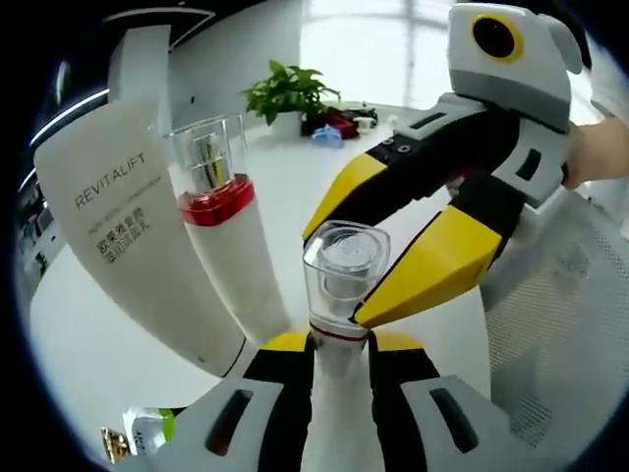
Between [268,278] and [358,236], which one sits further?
[268,278]

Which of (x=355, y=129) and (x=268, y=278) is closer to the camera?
(x=268, y=278)

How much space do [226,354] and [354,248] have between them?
105mm

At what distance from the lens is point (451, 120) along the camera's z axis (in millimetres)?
80

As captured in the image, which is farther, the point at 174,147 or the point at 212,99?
the point at 212,99

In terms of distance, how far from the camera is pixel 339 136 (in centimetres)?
64.8

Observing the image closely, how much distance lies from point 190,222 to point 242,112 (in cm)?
266.5

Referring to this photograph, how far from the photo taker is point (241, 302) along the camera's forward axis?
0.120 meters

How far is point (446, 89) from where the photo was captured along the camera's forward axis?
4.609 ft

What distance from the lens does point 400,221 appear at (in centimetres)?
30.6

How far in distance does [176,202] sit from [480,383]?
24.4 cm

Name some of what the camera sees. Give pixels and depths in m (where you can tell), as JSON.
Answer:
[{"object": "potted plant", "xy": [285, 93], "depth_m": 0.613}, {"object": "tall white REVITALIFT tube", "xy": [128, 226]}, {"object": "clear cap", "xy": [342, 258]}]

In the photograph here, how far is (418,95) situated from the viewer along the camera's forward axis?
1.548 metres

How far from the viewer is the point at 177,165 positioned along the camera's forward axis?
0.216ft

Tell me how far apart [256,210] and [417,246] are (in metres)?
0.087

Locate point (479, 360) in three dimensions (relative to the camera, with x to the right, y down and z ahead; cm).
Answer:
(13.3, 10.9, 13.4)

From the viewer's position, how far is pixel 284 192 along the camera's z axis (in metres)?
0.379

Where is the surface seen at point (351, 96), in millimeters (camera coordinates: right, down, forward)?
(167, -1474, 1733)
